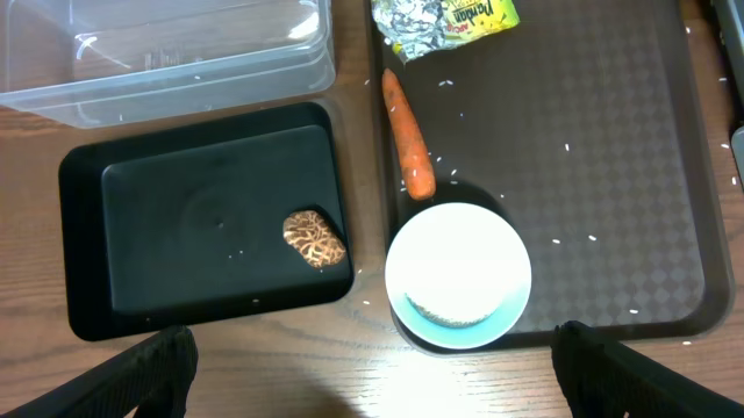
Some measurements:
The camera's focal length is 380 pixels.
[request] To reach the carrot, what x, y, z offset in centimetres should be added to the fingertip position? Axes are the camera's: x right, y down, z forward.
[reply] [3.9, -7.1, 25.0]
